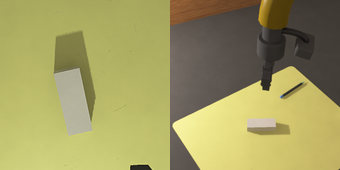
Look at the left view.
distance camera point (97, 167)
Answer: 11.9 in
How far apart are the block at pixel (73, 100) and point (158, 11) in real space, point to point?
Answer: 5.5 in
Let me know the depth of the block at pixel (73, 100).
Answer: 10.3 in
Need depth of point (77, 156) from the camera.
Answer: 11.7 in
Could you estimate how far point (114, 166) is from the camera?
Answer: 12.0 in
i need the depth for point (168, 45)
Answer: 10.9 in
